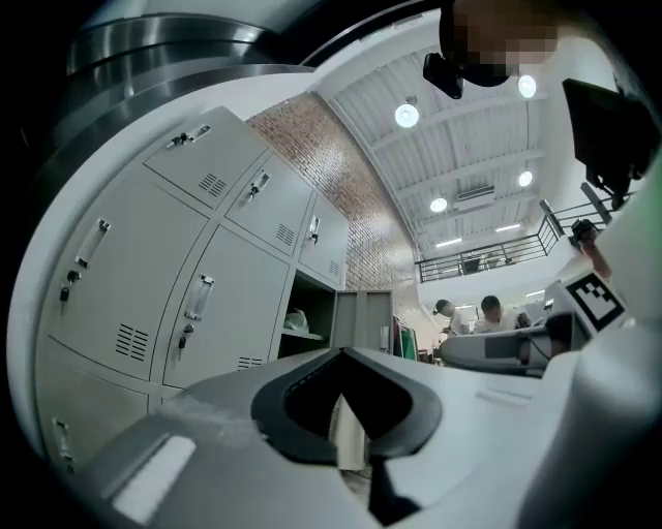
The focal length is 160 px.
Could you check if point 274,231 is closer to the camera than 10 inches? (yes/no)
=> No
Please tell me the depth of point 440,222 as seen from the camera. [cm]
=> Around 478.5 centimetres
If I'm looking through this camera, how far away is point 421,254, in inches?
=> Around 217.1 inches
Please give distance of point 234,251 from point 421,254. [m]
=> Around 6.291 metres
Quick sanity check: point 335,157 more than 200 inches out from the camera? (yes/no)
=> No
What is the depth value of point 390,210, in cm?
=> Around 362.0 centimetres
